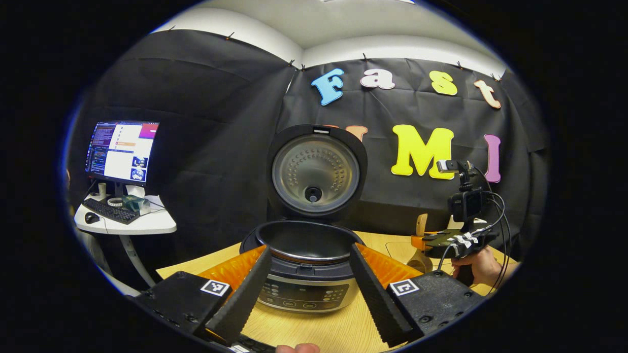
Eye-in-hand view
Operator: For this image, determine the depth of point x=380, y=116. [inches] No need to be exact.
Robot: About 31 in.
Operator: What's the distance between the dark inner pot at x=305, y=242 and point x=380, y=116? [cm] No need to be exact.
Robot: About 80 cm.
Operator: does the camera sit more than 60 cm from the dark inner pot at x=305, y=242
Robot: No.
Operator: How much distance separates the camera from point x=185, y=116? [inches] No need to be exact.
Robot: About 23 in.
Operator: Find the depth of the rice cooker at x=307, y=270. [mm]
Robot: About 163 mm.
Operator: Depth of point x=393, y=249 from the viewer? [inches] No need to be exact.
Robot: About 20 in.
